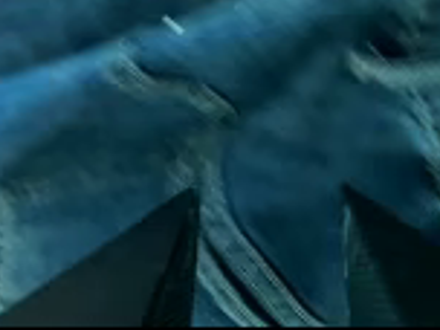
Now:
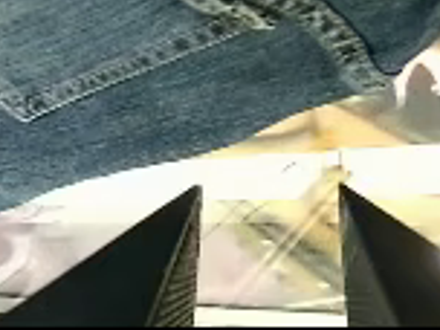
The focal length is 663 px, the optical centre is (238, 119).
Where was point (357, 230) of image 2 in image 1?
on the gripper
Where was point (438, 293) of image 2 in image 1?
on the gripper
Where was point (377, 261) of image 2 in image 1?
on the gripper
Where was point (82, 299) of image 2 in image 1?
on the gripper
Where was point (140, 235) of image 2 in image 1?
on the gripper
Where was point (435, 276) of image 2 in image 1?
on the gripper
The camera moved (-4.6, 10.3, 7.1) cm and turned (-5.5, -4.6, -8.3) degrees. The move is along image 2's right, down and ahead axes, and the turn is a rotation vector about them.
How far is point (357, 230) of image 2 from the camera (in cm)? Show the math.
Same point in image 1: it moves with the camera, so can't triangulate
Estimated depth: about 14.2 cm
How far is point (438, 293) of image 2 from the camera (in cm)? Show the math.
Same point in image 1: it moves with the camera, so can't triangulate
Estimated depth: about 11.0 cm
